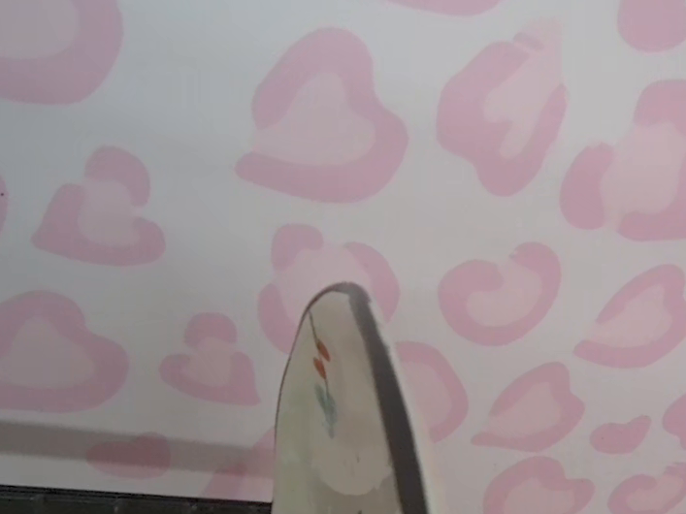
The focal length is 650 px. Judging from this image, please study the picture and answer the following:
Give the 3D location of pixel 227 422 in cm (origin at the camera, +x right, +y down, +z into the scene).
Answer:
(-5.5, 7.9, 33.1)

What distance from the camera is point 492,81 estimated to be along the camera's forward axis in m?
0.260

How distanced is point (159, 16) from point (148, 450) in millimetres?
190

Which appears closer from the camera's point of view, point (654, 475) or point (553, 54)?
point (553, 54)

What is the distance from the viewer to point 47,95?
258 millimetres

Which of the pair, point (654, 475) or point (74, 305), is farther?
point (654, 475)

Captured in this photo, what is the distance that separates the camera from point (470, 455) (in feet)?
1.160

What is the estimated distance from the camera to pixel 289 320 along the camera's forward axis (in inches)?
12.09

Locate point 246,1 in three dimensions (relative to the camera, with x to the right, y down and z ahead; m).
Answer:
(-0.029, -0.077, 0.247)

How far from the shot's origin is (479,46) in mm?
254

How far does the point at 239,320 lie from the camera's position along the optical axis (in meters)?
0.305

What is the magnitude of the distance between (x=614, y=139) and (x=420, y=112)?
8.4 cm

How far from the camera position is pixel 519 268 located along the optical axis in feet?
0.978

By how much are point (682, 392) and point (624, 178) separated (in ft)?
0.460

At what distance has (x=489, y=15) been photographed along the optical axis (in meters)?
0.249

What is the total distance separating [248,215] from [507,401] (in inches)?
6.34

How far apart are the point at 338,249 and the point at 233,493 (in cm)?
14.9

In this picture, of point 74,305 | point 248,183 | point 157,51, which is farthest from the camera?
point 74,305

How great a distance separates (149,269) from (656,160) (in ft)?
0.720

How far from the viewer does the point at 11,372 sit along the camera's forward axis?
1.017 feet

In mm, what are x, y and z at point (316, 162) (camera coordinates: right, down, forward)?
(-7, -32, 272)

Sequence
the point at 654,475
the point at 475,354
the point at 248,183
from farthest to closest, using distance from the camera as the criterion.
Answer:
the point at 654,475 → the point at 475,354 → the point at 248,183
